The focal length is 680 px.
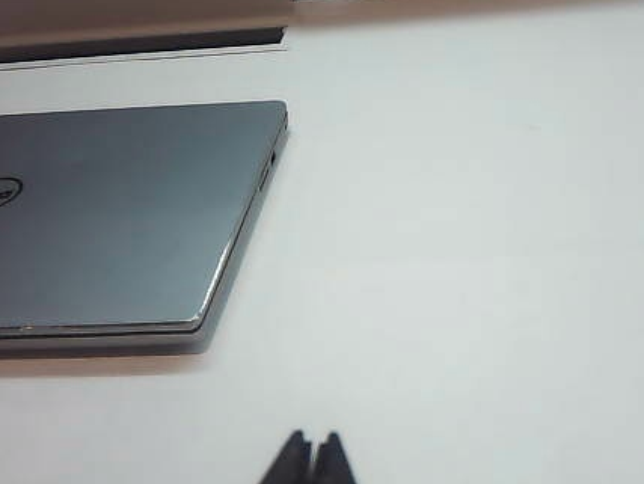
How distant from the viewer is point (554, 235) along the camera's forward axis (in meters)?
0.354

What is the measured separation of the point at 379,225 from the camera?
0.384m

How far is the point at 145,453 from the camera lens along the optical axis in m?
0.284

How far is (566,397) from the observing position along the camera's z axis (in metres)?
0.271

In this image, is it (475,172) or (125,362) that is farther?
(475,172)

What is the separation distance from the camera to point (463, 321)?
0.314m

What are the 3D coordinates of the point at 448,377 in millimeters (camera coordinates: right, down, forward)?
(53, 57, 289)

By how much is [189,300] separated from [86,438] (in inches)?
2.72

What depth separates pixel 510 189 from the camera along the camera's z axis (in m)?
0.395

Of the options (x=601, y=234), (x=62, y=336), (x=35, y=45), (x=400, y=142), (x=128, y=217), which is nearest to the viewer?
(x=62, y=336)

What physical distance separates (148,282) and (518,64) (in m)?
0.353

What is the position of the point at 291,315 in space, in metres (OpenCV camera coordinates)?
(-0.014, 0.035, 0.335)

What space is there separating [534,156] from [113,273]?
0.256 meters

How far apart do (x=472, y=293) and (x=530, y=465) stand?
95 mm

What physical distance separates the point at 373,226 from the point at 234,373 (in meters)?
0.119

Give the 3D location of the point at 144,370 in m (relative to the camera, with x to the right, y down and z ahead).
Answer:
(-0.079, 0.057, 0.321)

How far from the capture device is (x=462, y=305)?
1.060ft

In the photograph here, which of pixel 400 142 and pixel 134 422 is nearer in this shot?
pixel 134 422

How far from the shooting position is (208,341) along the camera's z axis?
32.9 centimetres

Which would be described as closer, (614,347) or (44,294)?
(614,347)

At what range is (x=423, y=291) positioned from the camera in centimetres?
33.4

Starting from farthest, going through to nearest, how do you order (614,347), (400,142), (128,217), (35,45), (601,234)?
(35,45) > (400,142) > (128,217) > (601,234) > (614,347)

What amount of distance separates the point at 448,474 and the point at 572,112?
0.983 ft
